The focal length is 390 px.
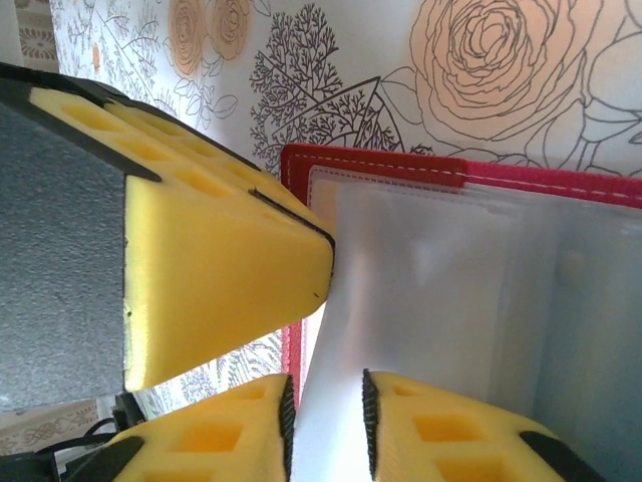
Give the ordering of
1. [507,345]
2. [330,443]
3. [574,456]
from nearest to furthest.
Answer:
[574,456] < [507,345] < [330,443]

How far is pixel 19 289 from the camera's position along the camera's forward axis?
0.061m

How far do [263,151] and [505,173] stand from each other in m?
0.089

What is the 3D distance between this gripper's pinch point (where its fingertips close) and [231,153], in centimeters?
6.5

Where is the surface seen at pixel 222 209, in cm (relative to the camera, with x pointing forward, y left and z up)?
(6.3, 1.6, 0.5)

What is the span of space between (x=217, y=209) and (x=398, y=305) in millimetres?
55

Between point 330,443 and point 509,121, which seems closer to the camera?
point 509,121

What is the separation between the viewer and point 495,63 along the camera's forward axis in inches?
2.92

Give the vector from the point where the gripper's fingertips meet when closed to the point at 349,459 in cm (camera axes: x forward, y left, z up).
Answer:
(3.4, -0.7, -3.6)

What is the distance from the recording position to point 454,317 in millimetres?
87

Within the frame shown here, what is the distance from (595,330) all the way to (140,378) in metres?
0.078

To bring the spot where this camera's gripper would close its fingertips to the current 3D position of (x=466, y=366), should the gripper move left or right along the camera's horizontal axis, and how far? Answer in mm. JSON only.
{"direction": "right", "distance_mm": 31}

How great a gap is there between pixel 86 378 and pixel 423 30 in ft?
0.307

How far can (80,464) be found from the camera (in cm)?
33.6

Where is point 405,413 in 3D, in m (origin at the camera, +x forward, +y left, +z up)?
(0.069, -0.015, -0.031)

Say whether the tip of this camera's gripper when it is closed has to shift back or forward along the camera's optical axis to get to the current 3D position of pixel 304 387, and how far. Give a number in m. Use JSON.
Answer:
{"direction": "forward", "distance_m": 0.047}

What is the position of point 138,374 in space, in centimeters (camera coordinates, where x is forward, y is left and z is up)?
(6.3, 3.0, -2.2)

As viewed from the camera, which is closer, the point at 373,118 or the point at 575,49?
the point at 575,49

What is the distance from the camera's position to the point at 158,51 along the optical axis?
201 mm

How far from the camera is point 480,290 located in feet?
0.267

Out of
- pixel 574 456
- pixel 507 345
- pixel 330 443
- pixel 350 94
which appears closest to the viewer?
pixel 574 456

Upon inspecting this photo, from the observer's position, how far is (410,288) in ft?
0.310

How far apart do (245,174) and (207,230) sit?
0.036m

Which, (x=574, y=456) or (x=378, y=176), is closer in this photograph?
(x=574, y=456)

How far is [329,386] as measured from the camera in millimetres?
127

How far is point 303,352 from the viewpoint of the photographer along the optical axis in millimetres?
138

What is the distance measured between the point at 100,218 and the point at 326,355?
0.085m
